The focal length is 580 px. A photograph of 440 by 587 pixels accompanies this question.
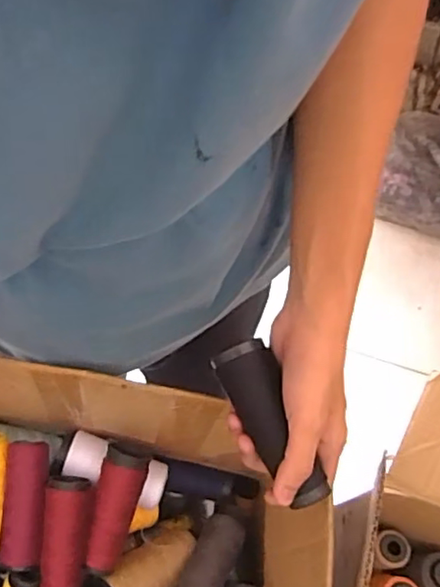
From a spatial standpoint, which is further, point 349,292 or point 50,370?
point 50,370

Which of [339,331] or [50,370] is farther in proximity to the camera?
[50,370]

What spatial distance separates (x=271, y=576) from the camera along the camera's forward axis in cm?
54.9

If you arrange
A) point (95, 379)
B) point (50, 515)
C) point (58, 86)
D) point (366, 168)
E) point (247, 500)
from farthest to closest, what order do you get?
1. point (247, 500)
2. point (50, 515)
3. point (95, 379)
4. point (366, 168)
5. point (58, 86)

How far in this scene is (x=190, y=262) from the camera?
39.5cm

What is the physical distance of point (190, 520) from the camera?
26.01 inches

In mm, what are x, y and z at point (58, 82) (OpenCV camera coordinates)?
(-64, -82, 228)

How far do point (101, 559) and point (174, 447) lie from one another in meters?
0.129

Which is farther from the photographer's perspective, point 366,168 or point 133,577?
point 133,577

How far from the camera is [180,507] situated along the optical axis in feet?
2.176

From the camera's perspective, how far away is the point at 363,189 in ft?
1.206

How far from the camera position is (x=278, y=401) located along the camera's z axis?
390mm

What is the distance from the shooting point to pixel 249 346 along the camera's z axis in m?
0.404

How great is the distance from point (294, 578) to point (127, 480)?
169 mm

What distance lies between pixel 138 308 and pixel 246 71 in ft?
0.684

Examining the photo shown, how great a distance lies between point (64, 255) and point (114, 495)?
0.914 ft

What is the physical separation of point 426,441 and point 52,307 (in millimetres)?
359

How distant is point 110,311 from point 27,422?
250 mm

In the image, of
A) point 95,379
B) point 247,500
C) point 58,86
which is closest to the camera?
point 58,86

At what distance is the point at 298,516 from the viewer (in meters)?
0.511

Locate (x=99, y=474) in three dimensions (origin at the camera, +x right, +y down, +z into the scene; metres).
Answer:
(-0.114, 0.172, 0.531)

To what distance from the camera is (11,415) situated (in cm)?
57.6

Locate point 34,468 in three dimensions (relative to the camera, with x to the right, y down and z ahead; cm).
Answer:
(-17.4, 16.4, 51.5)
